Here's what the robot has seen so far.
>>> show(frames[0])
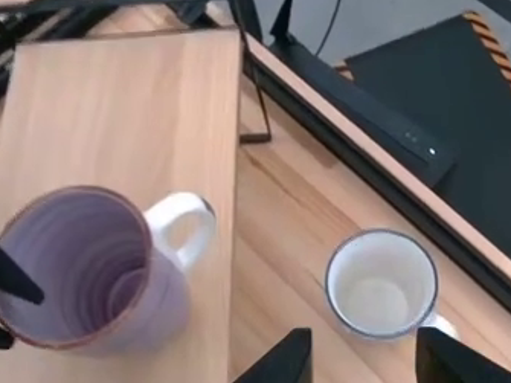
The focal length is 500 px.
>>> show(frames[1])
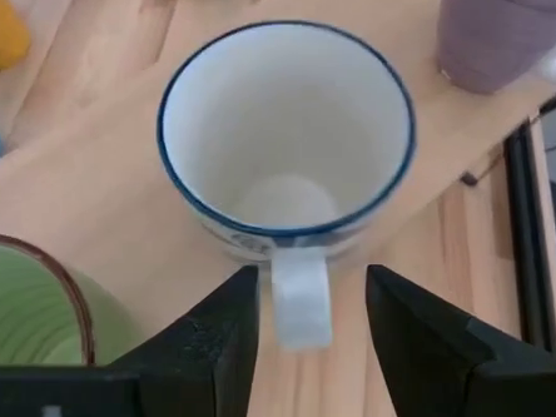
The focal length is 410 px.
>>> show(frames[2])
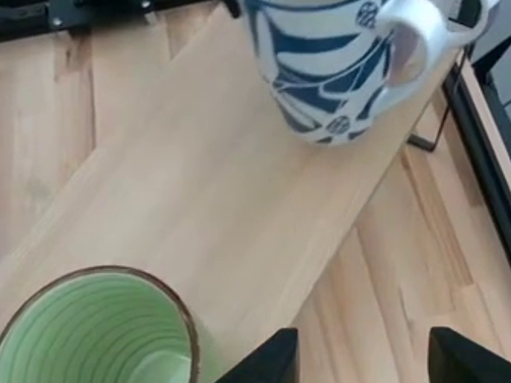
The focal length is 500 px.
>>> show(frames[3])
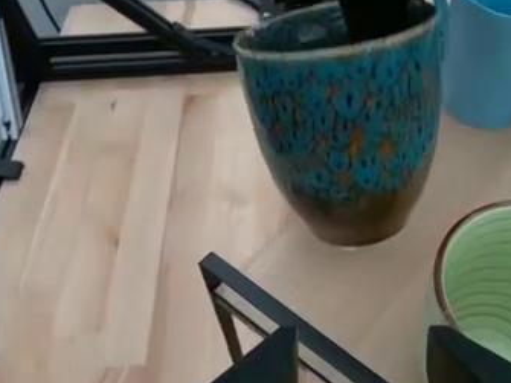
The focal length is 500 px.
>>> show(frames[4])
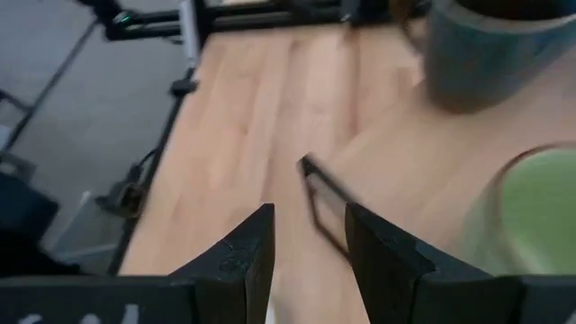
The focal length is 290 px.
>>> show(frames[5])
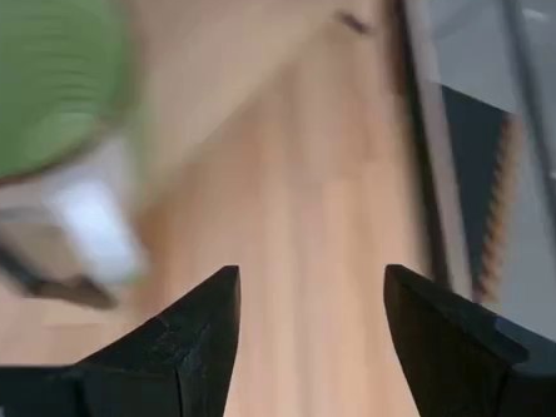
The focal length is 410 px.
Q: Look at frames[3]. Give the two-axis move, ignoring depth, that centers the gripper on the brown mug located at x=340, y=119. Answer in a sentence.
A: I'd say 0.2 cm left and 3.8 cm up.
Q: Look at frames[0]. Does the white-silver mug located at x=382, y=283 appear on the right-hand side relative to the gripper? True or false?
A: True
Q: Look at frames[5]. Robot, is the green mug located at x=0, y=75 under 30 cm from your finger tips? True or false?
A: True
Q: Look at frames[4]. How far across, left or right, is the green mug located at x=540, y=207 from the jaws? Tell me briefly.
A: Around 14.3 cm right.
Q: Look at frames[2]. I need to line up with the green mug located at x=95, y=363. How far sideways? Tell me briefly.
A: Roughly 12.8 cm left for the green mug located at x=95, y=363.
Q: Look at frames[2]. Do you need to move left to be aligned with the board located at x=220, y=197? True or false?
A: True
